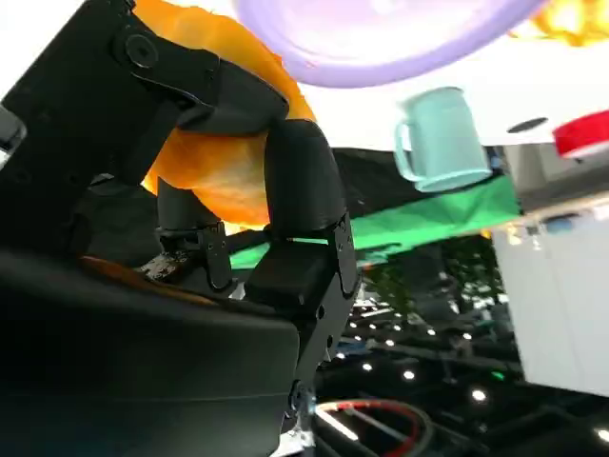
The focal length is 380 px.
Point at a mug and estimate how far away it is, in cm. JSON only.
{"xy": [449, 159], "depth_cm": 38.3}
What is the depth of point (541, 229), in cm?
230.6
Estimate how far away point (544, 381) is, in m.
2.512
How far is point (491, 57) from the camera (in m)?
0.346
